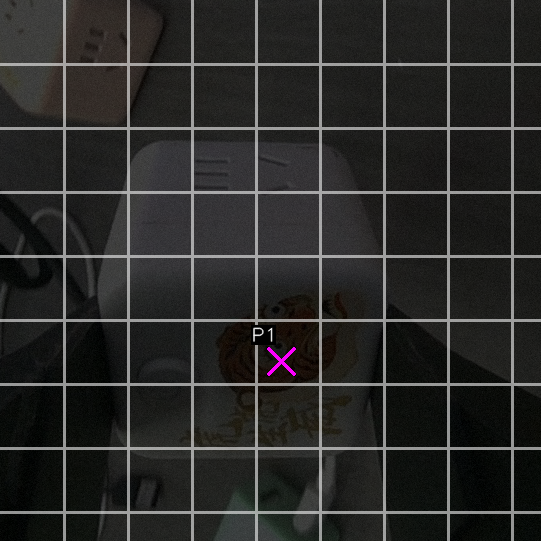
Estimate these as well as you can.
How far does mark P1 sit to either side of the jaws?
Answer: Right: 0.007 m.
